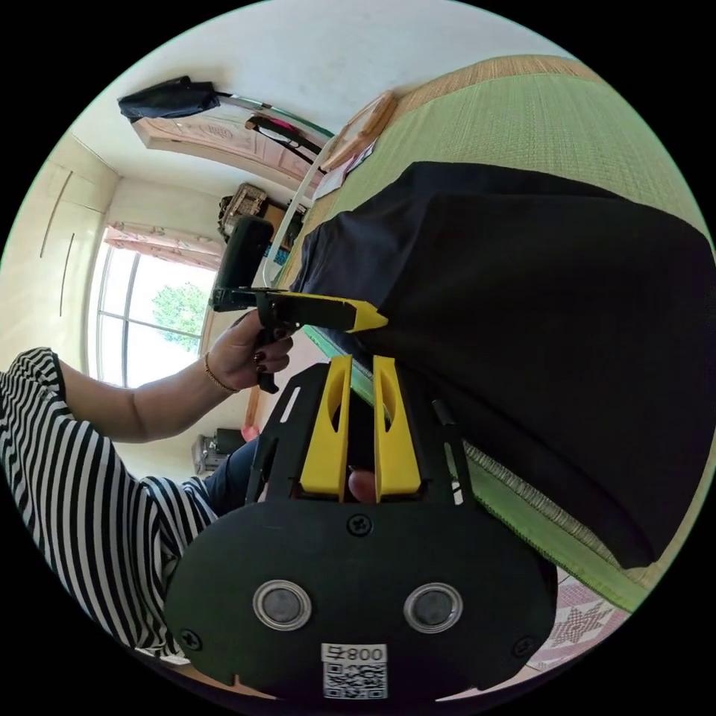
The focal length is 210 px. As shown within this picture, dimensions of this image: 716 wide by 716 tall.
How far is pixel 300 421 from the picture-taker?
7.8 centimetres

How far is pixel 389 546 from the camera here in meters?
0.04

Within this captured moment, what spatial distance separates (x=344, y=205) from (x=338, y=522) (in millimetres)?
703

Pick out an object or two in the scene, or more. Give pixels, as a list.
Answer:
- window (149, 313)
- mat (522, 112)
- tiled floor (578, 611)
- pants (559, 321)

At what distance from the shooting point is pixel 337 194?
61.0 cm

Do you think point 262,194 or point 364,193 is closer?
point 364,193

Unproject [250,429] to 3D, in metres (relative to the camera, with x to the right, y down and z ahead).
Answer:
(-1.875, 1.121, 3.158)

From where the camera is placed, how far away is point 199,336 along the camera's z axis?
275.7cm

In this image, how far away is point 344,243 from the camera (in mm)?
401

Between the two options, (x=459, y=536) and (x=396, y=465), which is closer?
(x=459, y=536)

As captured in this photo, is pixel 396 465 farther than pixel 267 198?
No

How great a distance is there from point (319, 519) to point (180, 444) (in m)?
4.62

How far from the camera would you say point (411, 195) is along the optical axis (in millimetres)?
266

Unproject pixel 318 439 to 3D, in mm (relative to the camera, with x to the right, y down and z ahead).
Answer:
(-16, 28, 73)

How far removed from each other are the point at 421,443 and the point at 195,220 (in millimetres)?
3531

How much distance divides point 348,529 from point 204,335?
365.8 centimetres

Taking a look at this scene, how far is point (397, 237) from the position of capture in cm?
27.7

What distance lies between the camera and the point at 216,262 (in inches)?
91.26
